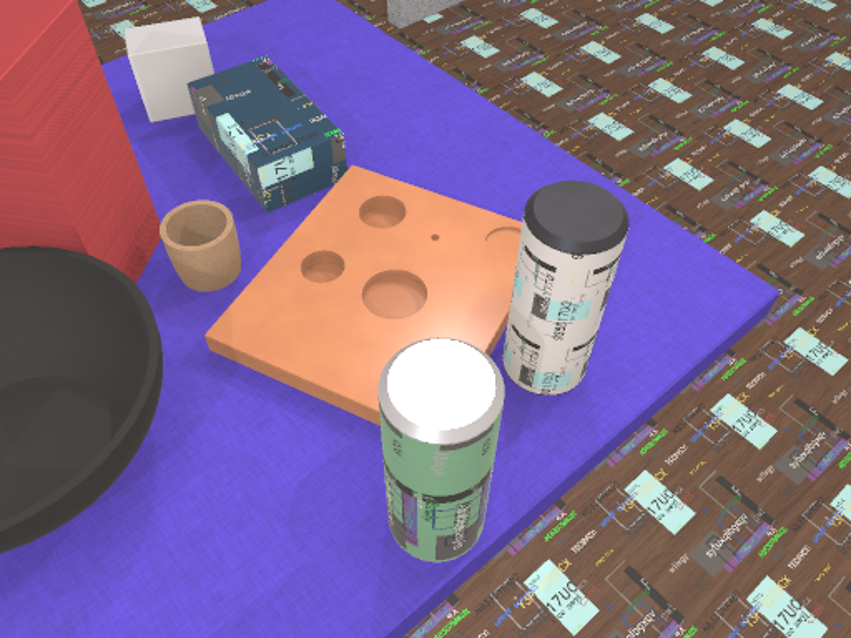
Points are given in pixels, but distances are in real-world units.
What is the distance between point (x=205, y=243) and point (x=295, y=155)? 91 millimeters
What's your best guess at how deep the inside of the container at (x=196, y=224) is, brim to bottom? 38 millimeters
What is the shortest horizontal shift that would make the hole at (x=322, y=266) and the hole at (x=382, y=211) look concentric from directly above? 67 millimeters
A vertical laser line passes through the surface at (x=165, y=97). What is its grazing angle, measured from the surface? 0°
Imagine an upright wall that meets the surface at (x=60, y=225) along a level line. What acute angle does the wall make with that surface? 0°
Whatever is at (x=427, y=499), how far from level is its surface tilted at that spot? 90°
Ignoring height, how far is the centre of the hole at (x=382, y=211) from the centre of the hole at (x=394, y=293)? 80 millimeters
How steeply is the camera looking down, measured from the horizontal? 51°
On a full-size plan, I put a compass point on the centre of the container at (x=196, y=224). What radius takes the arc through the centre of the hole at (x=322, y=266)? 83 millimeters
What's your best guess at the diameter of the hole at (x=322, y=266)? 30 millimeters
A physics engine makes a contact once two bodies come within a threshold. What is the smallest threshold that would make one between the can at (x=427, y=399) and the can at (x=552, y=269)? 73 millimeters
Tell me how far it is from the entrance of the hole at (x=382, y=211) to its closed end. 13 millimeters
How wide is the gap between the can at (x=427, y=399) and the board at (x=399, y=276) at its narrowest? 15 millimeters
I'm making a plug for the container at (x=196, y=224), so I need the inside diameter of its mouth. 40 millimeters
